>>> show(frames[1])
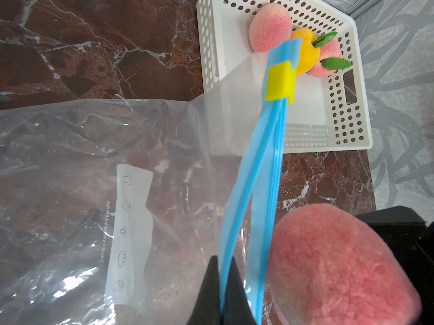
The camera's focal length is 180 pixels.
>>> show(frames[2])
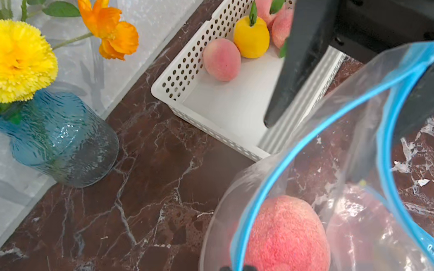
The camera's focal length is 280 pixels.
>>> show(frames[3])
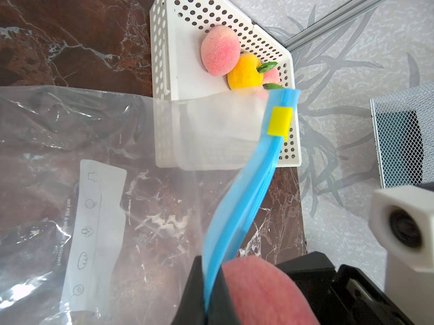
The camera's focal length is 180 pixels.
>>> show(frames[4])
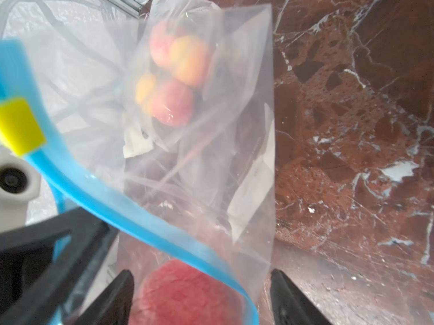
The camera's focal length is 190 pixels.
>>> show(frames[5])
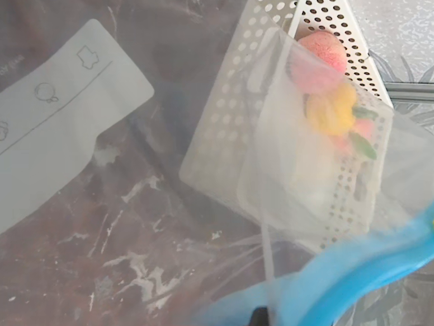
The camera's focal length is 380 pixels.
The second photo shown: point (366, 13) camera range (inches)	5.6
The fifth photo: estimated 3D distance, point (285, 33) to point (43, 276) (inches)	9.9
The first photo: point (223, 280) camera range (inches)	2.8
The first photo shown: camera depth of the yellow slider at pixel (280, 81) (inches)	2.7
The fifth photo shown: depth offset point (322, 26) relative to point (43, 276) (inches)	6.5
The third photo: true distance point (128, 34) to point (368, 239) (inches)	29.8
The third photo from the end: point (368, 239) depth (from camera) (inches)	22.1
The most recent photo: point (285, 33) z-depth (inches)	12.7
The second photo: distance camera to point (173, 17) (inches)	27.0
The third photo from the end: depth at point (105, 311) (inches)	8.2
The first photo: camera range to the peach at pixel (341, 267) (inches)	3.1
